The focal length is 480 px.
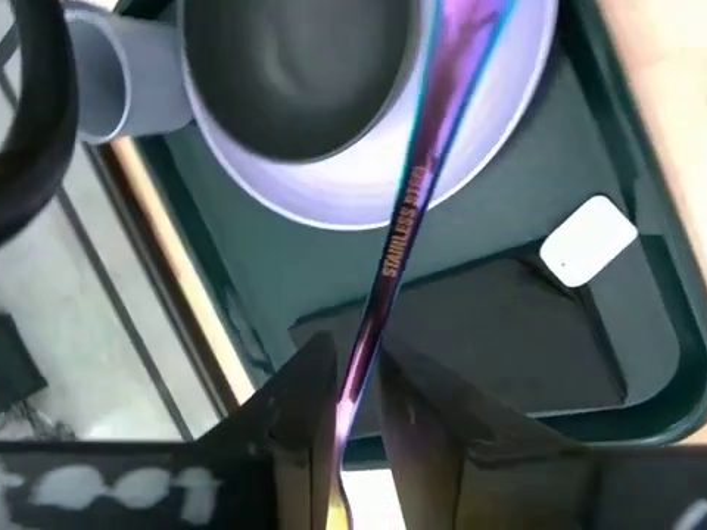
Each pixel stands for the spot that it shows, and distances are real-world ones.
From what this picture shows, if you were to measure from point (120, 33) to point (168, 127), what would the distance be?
8.4 centimetres

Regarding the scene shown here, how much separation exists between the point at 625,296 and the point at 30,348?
108.61 inches

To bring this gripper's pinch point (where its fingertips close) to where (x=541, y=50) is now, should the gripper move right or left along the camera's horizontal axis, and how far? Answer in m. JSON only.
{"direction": "right", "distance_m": 0.095}

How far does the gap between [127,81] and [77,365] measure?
89.66 inches

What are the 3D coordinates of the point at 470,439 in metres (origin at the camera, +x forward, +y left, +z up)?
(0.062, -0.015, -0.022)

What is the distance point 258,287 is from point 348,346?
0.101 m

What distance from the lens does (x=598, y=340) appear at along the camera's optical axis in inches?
12.60

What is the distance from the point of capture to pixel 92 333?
80.44 inches

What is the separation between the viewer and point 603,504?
1.53 inches

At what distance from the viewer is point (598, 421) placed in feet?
1.100

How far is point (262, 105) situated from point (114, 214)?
0.814 ft

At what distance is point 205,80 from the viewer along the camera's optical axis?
11.67 inches

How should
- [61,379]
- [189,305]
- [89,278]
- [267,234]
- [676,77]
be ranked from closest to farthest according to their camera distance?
[676,77] → [267,234] → [189,305] → [89,278] → [61,379]

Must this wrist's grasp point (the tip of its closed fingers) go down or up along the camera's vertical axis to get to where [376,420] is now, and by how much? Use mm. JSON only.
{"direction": "down", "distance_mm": 117}

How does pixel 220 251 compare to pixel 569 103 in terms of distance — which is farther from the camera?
pixel 220 251

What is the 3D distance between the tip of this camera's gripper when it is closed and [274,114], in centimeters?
24.0

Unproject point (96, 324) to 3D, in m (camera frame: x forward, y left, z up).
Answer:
(2.006, 1.134, -0.263)

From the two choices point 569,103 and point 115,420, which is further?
point 115,420

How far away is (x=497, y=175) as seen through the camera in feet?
1.048

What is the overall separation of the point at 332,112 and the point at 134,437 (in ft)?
7.597

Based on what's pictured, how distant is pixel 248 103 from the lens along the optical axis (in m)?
0.307

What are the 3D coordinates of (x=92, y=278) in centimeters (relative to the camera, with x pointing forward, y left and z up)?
(191.8, 110.3, -5.9)

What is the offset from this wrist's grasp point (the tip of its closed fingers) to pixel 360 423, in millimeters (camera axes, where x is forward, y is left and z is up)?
(322, -4, -123)

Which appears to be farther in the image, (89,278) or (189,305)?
(89,278)

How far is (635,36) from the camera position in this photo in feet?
0.881

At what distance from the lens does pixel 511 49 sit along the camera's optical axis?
274mm

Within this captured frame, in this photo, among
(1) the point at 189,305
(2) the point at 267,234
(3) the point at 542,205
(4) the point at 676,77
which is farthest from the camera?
(1) the point at 189,305
